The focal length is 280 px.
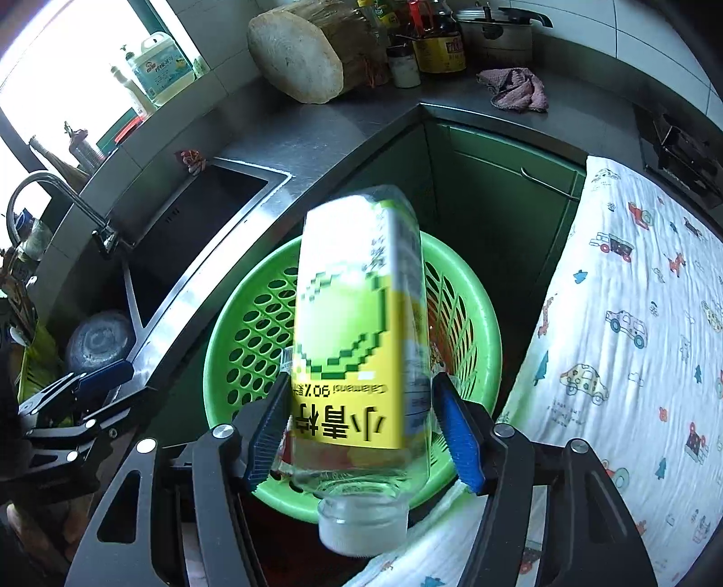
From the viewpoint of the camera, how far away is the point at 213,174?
23.09 inches

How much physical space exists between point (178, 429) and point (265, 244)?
36.4 cm

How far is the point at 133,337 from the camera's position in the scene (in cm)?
38.5

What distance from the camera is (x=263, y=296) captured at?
29.6cm

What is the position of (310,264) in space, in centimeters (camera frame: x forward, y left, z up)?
(12.5, 2.3, 1.9)

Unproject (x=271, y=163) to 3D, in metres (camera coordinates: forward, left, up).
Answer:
(0.453, 0.167, 0.271)

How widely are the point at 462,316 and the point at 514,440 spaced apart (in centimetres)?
17.4

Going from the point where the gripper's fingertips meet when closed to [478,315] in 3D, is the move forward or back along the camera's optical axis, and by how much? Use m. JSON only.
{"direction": "forward", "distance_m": 0.068}

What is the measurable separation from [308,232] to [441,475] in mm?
165

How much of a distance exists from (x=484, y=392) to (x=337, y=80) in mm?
595

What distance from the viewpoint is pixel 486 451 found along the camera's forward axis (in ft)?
0.228

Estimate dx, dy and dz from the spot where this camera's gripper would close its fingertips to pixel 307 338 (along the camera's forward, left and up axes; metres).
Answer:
(-0.015, 0.023, 0.023)

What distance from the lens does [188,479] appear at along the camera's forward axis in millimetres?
62

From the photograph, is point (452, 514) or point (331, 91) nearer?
point (452, 514)

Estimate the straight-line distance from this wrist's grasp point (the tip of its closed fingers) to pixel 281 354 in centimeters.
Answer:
23.1

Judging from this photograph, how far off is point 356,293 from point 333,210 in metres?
0.046

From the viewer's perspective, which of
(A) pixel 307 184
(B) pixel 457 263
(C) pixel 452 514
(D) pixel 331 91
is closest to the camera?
(C) pixel 452 514

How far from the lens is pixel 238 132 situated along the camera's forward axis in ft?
2.062

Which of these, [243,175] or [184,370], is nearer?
[184,370]

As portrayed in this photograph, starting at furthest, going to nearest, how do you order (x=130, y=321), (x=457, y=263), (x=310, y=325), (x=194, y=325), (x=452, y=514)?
(x=130, y=321), (x=194, y=325), (x=457, y=263), (x=452, y=514), (x=310, y=325)

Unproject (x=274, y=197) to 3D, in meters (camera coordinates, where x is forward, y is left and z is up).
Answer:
(0.389, 0.132, 0.168)

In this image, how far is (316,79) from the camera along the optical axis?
0.461 m

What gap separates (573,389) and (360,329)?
6.92 inches

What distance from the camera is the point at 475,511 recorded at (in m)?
0.141

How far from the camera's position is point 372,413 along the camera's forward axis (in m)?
0.094

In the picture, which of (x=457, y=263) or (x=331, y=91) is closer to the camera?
(x=457, y=263)

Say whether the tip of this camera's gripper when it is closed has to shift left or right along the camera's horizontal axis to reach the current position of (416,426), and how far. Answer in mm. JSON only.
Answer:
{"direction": "right", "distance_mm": 20}
